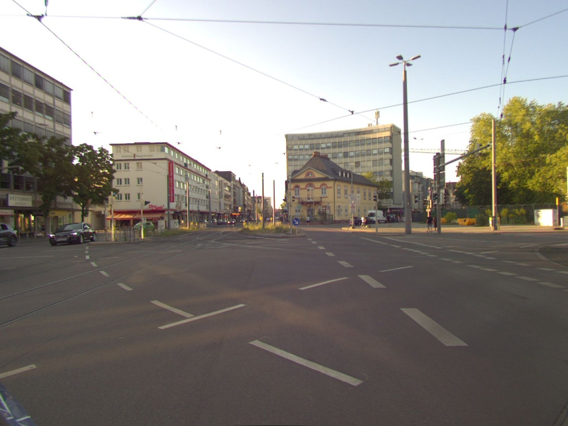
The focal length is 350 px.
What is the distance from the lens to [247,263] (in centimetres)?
1111

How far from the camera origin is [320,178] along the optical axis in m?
72.1

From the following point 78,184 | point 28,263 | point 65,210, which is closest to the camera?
point 28,263

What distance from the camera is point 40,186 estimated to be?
39.5m

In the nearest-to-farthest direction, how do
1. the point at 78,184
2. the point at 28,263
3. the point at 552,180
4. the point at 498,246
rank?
1. the point at 28,263
2. the point at 498,246
3. the point at 78,184
4. the point at 552,180

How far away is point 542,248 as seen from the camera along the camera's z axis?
46.3 ft

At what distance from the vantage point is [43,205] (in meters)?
36.4

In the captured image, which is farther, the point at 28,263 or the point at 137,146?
the point at 137,146

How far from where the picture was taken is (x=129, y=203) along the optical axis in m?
66.0

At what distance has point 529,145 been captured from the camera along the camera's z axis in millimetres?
59561

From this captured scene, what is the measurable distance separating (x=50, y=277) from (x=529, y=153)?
70819 millimetres

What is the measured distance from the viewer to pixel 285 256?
13.4m

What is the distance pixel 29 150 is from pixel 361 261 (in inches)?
1346

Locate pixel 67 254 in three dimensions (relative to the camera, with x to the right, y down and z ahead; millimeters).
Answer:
(-10612, 1948, 17110)

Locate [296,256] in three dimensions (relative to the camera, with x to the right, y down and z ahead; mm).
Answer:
(452, 1584, 13283)

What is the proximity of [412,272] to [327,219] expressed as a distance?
201 feet

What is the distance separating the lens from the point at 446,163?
2625 cm

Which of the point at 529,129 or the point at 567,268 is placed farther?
the point at 529,129

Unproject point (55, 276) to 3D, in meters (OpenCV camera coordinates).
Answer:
(-6.37, 1.72, 9.69)

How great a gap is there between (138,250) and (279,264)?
10.6 metres

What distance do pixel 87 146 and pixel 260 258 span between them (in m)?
38.7

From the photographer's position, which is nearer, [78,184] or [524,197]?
[78,184]

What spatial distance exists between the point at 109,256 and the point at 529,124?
66.9 meters
